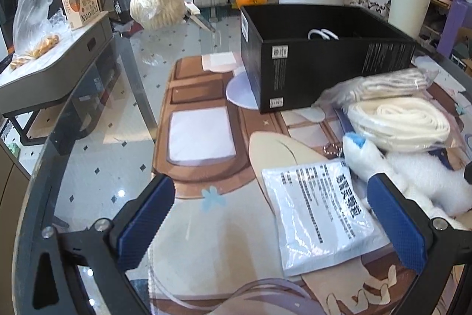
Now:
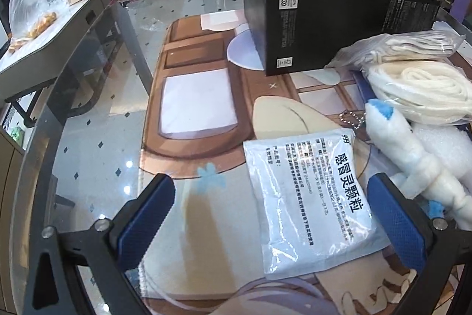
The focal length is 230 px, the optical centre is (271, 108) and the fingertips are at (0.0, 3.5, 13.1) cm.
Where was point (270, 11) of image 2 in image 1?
[264, 59]
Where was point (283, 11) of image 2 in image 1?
[275, 60]
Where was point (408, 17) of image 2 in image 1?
[386, 58]
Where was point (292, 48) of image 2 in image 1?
[282, 91]
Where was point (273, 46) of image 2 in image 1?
[267, 88]
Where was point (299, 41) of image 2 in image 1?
[289, 84]
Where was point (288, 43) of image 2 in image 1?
[279, 86]
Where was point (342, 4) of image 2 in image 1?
[327, 51]
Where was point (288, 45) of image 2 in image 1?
[279, 88]
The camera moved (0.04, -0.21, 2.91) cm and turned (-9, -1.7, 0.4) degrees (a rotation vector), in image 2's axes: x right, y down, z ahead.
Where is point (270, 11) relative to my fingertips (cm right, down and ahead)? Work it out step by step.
In image 1: (264, 59)
Lens distortion: small
Without the rotation = (264, 59) rotated by (9, 1.7, -0.4) degrees = (270, 20)
Parallax in y = 20 - 11 = 9 px, too small to triangulate
Depth ≈ 14.3 cm
Right of the camera ≈ -0.1 cm
Down from the camera ≈ -6.4 cm
Offset = (right, down, depth) - fingertips = (-0.1, -6.4, 14.3) - (0.0, 3.5, 13.1) = (-0.1, -9.9, 1.2) cm
Between the fingers? no
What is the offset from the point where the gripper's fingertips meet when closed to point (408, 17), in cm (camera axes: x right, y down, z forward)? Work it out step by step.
In image 1: (386, 58)
Lens distortion: too large to triangulate
Depth ≈ 17.1 cm
Right of the camera ≈ 12.5 cm
Down from the camera ≈ -8.3 cm
Offset = (right, down, depth) - fingertips = (12.5, -8.3, 17.1) - (0.0, 3.5, 13.1) = (12.5, -11.8, 4.0) cm
Between the fingers? no
